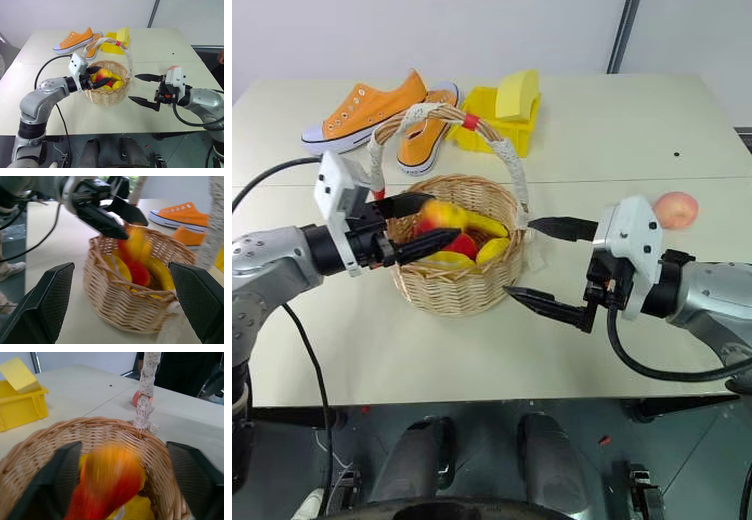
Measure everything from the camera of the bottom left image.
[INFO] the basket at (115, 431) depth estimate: 23.3 cm.
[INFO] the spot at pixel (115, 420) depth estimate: 22.1 cm.
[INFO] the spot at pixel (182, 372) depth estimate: 83.6 cm.
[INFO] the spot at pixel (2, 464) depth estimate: 15.5 cm.
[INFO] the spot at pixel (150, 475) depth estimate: 20.6 cm.
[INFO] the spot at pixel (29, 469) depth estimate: 19.1 cm.
